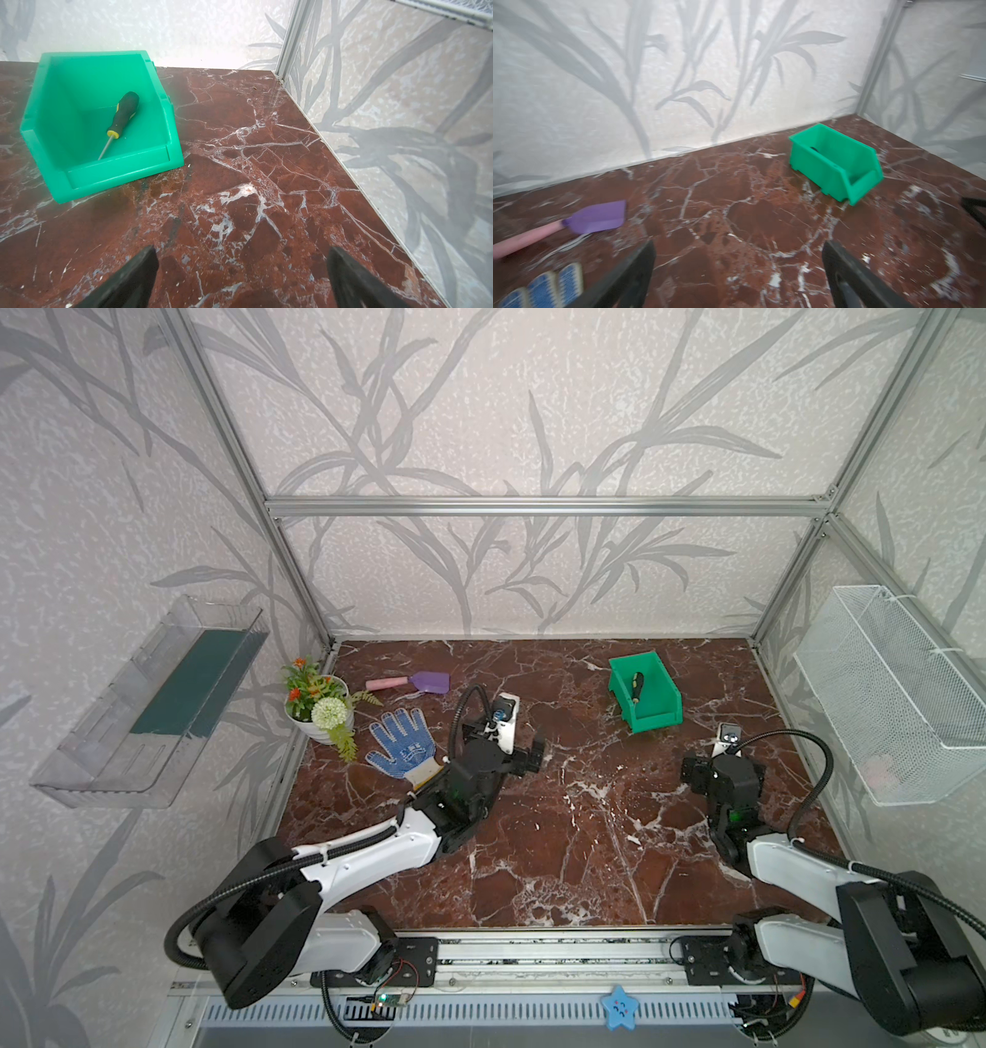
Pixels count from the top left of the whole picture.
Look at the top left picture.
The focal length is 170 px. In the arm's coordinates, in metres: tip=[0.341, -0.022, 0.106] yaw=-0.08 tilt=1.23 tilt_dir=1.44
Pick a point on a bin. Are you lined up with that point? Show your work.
Bin: at (53, 112)
Going straight down, the gripper lands at: (224, 286)
Error right in the picture ≈ -0.193 m
Error up in the picture ≈ 0.131 m
Picture right, in the arm's axes = (cos(yaw), sin(yaw)) = (cos(-0.08), sin(-0.08)) = (0.997, -0.080)
Picture up, in the arm's axes = (-sin(yaw), cos(yaw)) = (0.080, 0.997)
Move = error right × picture right + error up × picture up = -0.193 × (0.997, -0.080) + 0.131 × (0.080, 0.997) = (-0.182, 0.146) m
New position = tip + move = (0.341, -0.022) + (-0.182, 0.146) = (0.159, 0.124) m
Length of the move = √((-0.182)² + 0.146²) = 0.233 m
Lined up (within 0.02 m)? 0.233 ≥ 0.02, so no
